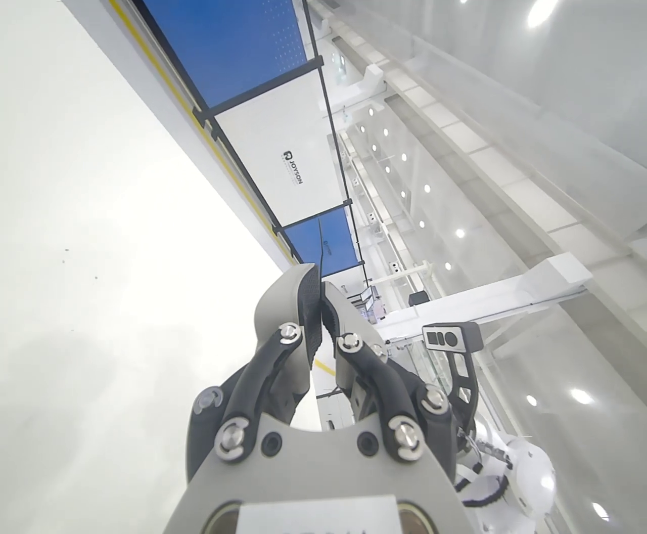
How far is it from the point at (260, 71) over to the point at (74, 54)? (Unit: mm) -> about 1929 millimeters
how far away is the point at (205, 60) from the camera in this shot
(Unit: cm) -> about 157.2 centimeters
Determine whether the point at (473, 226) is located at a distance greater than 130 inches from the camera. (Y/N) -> Y
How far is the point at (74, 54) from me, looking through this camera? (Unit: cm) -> about 23.7 centimeters
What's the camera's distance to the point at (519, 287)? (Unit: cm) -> about 333.4 centimeters
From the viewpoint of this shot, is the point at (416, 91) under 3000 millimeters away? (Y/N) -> N
